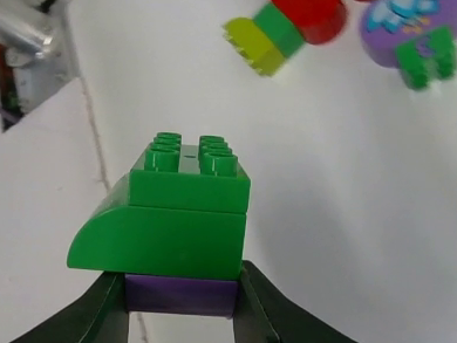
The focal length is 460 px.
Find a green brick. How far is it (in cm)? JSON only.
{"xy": [271, 21], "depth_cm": 34.4}
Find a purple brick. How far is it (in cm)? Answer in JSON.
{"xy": [156, 294], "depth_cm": 13.0}
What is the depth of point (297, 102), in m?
0.356
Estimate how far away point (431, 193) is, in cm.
29.6
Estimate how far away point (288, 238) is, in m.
0.342
